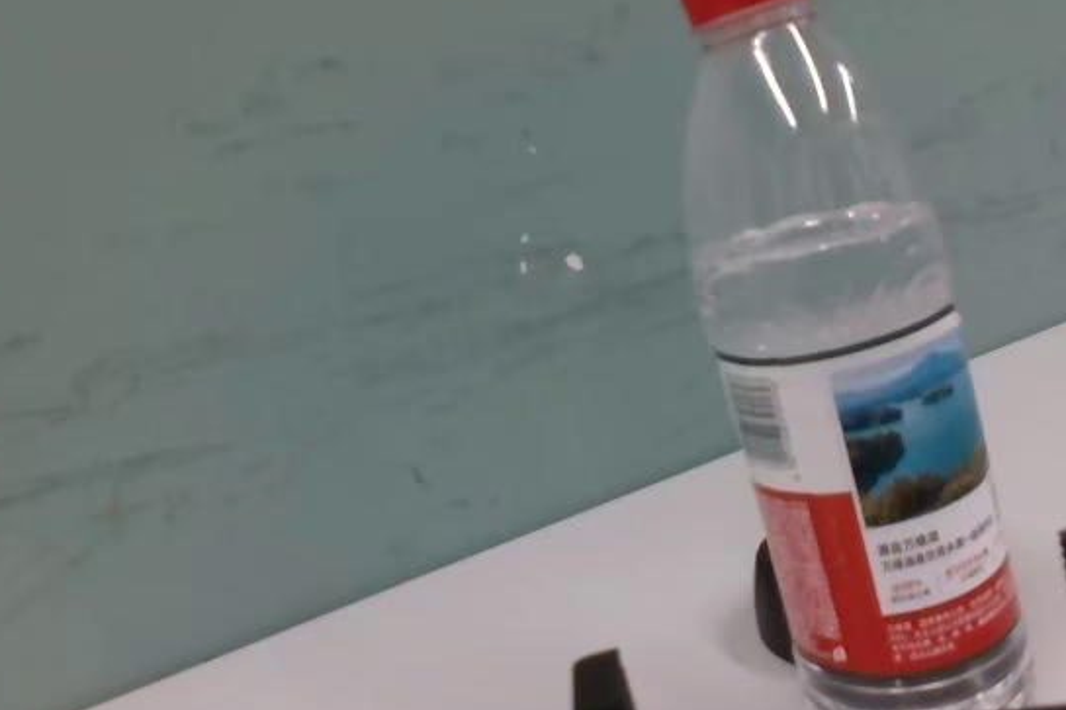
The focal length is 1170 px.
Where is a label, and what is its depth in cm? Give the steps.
Pixel: (861, 437)
Edges: (842, 351), (909, 673)
Size in the image = sqrt((909 - 842)^2 + (673 - 351)^2) = 329 px
Actual size: about 8.7 cm
Depth = focal length * actual size / size in the image = 1170 * 8.7 / 329 = 30.9 cm
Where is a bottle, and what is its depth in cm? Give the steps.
Pixel: (822, 272)
Edges: (717, 354), (951, 299)
Size in the image = sqrt((951 - 717)^2 + (354 - 299)^2) = 240 px
Actual size: about 5.9 cm
Depth = focal length * actual size / size in the image = 1170 * 5.9 / 240 = 28.8 cm
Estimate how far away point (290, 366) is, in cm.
53.7
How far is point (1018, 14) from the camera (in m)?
0.648
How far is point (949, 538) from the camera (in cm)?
29.5
